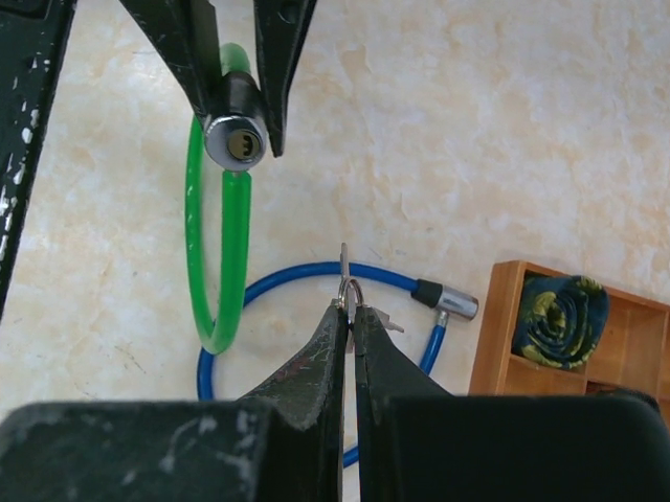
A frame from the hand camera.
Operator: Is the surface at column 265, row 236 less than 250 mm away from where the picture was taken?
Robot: No
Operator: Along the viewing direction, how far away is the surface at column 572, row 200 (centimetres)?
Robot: 46.9 cm
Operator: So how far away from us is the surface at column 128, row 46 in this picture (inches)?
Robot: 15.8 in
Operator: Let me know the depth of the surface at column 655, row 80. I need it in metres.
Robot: 0.511 m
